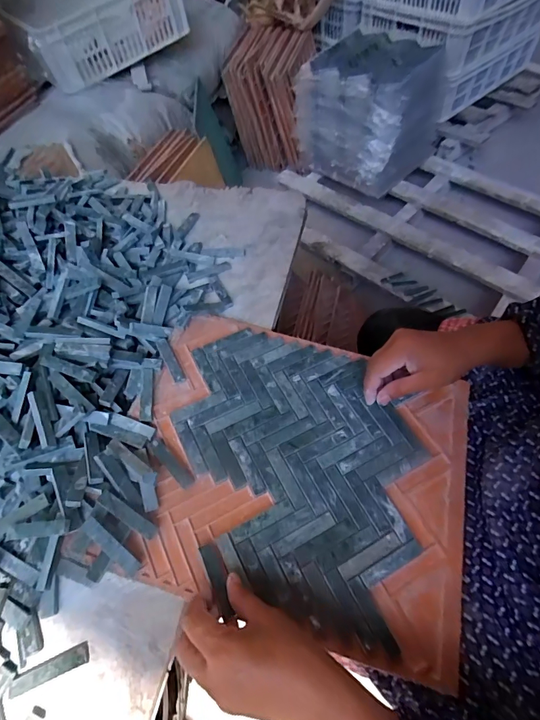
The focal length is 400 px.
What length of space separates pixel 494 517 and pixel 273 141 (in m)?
1.444

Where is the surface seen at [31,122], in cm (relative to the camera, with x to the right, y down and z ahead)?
(-56.2, -55.9, 93.3)

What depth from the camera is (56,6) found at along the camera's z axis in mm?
1228

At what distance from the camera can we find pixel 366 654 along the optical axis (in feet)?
1.060

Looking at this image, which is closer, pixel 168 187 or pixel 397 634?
pixel 397 634

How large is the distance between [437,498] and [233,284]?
355mm

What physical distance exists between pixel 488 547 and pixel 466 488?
0.210 ft

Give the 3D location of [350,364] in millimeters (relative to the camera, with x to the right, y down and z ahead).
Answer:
(95, 6, 465)

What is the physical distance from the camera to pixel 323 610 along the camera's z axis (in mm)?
339

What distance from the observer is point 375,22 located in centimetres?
127.0

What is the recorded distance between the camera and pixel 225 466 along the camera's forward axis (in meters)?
0.400

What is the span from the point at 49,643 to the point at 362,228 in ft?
3.681

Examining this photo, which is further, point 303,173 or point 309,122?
point 303,173

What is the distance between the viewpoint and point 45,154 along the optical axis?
0.853 metres

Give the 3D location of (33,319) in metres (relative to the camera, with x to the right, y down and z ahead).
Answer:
(-0.284, -0.049, 0.478)

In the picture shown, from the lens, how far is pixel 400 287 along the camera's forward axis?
38.96 inches

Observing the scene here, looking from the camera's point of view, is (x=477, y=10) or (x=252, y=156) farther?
(x=252, y=156)

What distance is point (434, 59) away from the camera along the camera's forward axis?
1.010 m

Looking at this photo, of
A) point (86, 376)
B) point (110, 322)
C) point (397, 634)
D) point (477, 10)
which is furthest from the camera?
point (477, 10)

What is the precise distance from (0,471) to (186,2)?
175.1cm

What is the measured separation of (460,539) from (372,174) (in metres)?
1.061

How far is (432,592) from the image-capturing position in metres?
0.355

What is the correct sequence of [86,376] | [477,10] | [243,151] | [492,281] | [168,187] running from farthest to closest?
[243,151], [477,10], [492,281], [168,187], [86,376]
